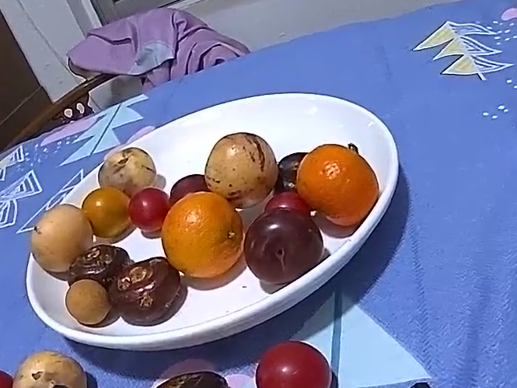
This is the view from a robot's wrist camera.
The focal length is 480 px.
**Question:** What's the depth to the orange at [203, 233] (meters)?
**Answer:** roughly 0.253 m

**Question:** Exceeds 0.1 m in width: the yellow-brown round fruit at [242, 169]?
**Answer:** nope

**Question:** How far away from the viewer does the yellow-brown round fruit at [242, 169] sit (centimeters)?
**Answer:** roughly 26.5 cm

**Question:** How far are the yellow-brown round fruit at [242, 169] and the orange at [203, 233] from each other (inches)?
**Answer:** roughly 1.7 in

